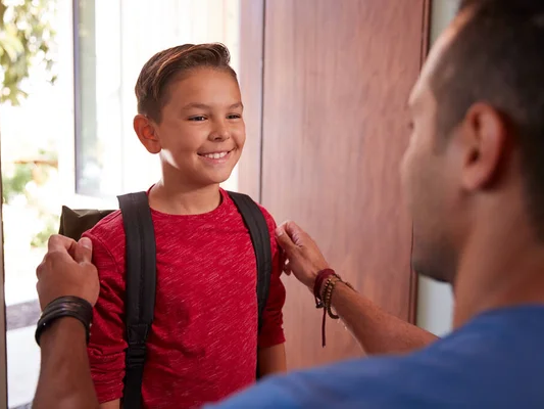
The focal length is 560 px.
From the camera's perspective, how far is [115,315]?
43.3 inches

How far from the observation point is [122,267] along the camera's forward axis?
1107 millimetres

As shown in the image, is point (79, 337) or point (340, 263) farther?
point (340, 263)

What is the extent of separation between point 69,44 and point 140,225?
233cm

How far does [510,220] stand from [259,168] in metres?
2.01

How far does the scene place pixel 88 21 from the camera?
10.4ft

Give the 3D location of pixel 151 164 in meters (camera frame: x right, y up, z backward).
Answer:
(-0.65, 0.22, -3.04)

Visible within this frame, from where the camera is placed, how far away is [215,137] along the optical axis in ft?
3.88

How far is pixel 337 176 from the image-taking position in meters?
2.16

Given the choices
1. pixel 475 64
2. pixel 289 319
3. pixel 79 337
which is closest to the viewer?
pixel 475 64

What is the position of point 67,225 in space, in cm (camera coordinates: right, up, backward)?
(-47, -5, -129)

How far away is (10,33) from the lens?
1896mm

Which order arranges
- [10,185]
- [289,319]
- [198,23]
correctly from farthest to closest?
[198,23], [289,319], [10,185]

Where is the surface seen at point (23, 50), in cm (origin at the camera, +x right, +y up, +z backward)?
(-89, 55, -202)

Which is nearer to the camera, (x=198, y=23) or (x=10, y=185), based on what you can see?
(x=10, y=185)

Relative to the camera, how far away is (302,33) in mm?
2248

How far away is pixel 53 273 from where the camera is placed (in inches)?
40.7

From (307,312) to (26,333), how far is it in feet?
3.53

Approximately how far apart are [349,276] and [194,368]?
3.62ft

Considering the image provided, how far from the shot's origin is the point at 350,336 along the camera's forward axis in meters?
2.14

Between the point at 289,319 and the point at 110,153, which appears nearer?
the point at 289,319

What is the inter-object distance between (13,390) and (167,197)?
1251 millimetres

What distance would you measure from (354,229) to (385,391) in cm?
173
